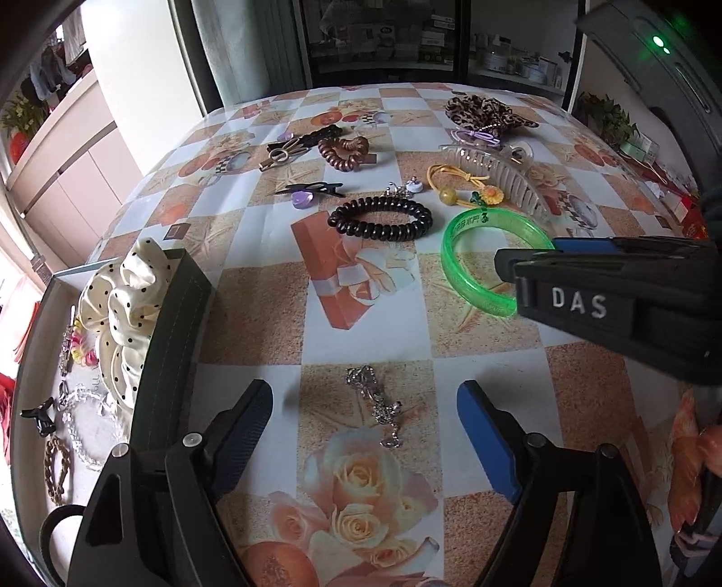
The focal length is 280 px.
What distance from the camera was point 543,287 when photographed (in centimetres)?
7.2

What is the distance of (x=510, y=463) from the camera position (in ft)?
0.204

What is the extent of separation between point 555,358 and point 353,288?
12.0 centimetres

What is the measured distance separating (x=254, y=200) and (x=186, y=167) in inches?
6.56

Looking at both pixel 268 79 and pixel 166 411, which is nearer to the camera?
pixel 166 411

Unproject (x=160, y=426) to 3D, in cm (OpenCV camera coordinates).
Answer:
(-10.0, 5.8, 10.0)

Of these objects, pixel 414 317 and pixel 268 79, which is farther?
pixel 268 79

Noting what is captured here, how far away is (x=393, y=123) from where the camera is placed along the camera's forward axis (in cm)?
27.2

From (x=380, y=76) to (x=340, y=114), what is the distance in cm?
62.8

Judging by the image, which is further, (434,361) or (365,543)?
(434,361)

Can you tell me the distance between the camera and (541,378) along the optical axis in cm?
11.9

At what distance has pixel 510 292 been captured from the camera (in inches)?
5.76

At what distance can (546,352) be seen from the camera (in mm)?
125

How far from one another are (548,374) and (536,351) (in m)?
0.015

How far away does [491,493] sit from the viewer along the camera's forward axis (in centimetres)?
9.5

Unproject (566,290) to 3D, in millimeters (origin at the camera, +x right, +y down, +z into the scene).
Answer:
(57, -5, 63)

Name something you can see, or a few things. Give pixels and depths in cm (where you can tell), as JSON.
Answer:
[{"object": "dark-walled tray", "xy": [176, 325], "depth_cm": 12.5}, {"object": "bangle", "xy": [460, 262]}, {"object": "cream polka-dot scrunchie", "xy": [122, 312]}]

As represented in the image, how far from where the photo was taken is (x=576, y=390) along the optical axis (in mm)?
112
